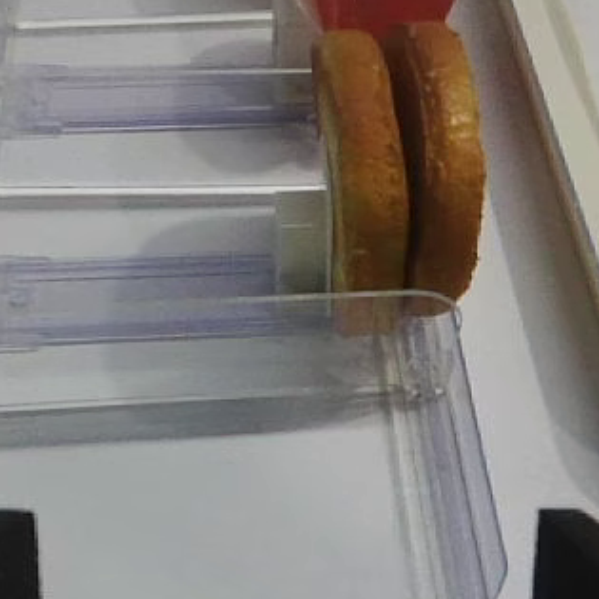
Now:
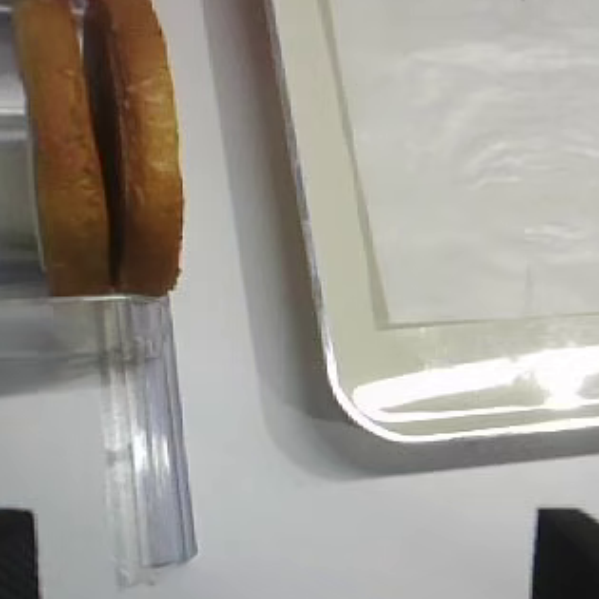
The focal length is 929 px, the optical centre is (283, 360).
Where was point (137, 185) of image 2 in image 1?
[439, 159]
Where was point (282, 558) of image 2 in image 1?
out of view
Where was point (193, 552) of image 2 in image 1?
[495, 596]
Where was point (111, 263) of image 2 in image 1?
[406, 258]
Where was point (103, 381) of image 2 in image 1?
[387, 419]
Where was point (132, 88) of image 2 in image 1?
[432, 73]
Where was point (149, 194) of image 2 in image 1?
[450, 167]
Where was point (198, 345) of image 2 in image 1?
[483, 385]
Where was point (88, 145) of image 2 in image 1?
[393, 126]
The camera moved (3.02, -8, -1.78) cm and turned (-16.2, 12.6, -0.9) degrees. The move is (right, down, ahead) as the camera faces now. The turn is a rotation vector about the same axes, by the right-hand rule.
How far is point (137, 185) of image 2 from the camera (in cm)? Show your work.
Same point in image 1: (439, 159)
Lens distortion: small
Corrected for the turn = (439, 159) rotated by (16.2, -12.6, 0.9) degrees = (243, -137)
Disparity in y = -137 - 185 = -322 px
Pixels from centre = -137 - 360 = -497 px
Depth = (focal length · move down - pixels from centre · move ahead) / disparity = (929 · (-8) - (-497) · (-1.78)) / (-322) = (-7432 - 884.66) / (-322) = -8316.66 / (-322) = 25.8 cm
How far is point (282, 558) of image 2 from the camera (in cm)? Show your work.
Same point in image 1: out of view, so can't triangulate
Depth by eye ≈ 33.2 cm
